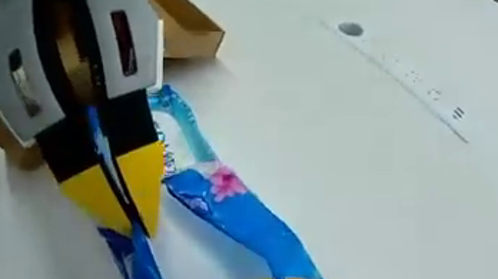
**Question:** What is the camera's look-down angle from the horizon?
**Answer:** 55 deg.

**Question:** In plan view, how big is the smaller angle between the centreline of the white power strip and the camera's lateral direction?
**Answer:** 56 deg.

